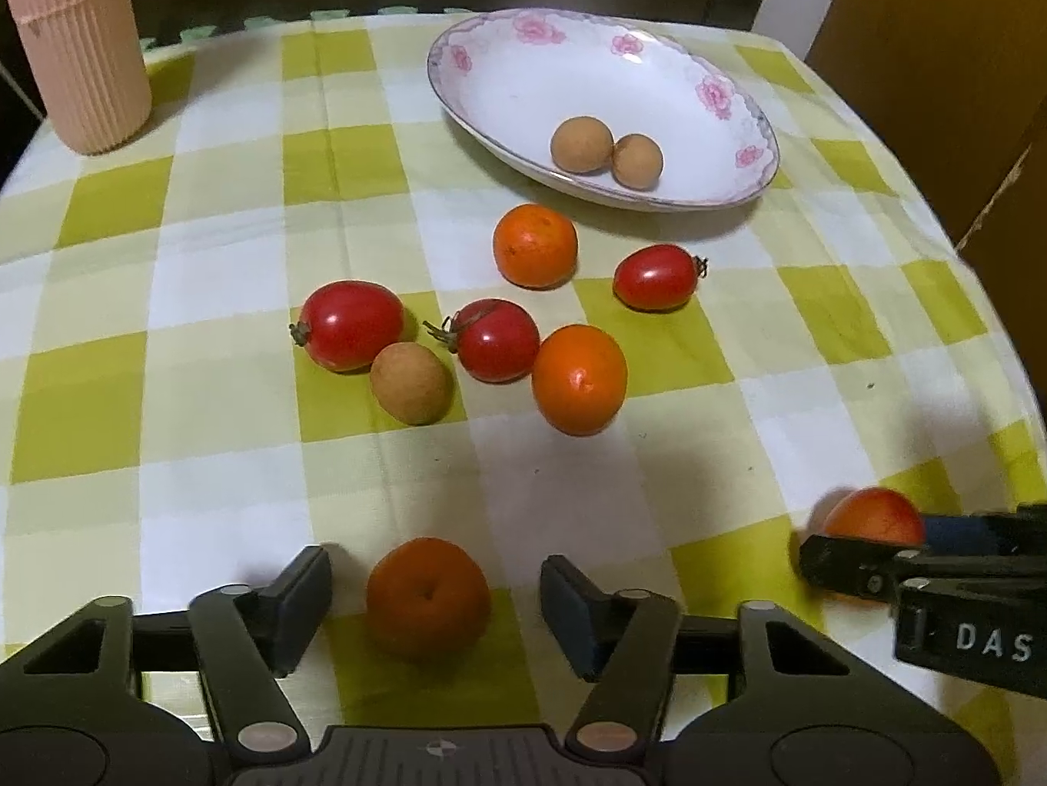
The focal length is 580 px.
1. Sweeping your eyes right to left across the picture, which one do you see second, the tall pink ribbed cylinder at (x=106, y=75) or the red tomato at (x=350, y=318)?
the tall pink ribbed cylinder
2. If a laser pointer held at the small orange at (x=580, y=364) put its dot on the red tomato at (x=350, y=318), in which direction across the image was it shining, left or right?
left
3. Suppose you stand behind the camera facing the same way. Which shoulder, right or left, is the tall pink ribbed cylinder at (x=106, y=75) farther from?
right
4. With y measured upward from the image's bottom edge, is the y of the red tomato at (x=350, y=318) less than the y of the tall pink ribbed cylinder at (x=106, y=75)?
yes
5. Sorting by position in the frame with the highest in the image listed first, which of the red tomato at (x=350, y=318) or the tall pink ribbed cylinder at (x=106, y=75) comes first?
the tall pink ribbed cylinder
